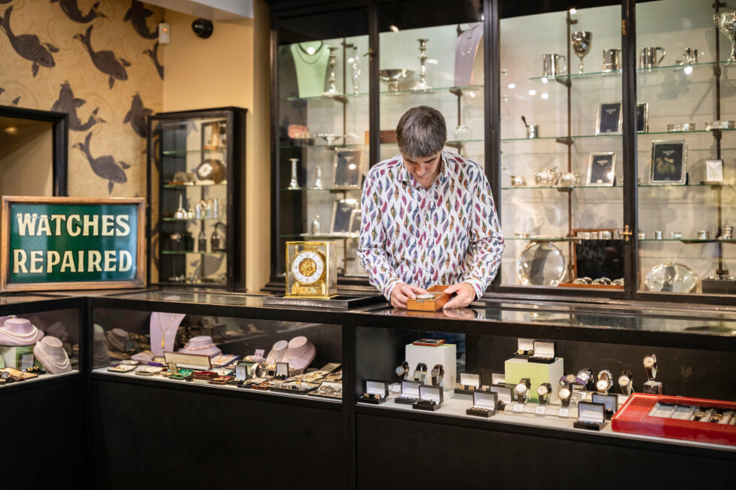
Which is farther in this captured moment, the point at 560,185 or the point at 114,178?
the point at 114,178

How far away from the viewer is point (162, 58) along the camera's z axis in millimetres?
4970

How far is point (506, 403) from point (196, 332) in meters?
1.18

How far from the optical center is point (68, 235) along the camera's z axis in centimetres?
310

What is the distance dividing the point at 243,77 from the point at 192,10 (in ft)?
1.72

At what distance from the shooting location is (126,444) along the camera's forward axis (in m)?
2.52

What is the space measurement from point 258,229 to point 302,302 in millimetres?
2483

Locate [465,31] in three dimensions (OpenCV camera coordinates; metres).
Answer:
(0.57, -1.25, 4.04)

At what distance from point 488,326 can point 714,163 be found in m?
2.37

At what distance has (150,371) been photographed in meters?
2.53

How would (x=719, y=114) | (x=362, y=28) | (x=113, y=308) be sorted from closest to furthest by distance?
(x=113, y=308), (x=719, y=114), (x=362, y=28)

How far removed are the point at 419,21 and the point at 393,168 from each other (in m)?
2.10

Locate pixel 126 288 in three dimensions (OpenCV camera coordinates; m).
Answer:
(-1.08, 0.20, 3.11)

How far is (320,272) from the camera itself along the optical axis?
7.27 feet

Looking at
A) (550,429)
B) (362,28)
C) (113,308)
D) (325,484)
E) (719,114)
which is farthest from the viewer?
(362,28)

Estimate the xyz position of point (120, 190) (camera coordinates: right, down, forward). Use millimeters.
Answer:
(-1682, -373, 4702)

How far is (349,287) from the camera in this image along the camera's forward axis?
162 inches

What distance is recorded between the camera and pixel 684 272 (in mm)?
3647

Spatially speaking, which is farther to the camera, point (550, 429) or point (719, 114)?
point (719, 114)

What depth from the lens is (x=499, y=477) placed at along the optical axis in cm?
177

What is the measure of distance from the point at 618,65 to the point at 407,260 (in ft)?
6.58

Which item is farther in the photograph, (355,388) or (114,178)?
(114,178)

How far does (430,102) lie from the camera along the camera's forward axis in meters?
4.28
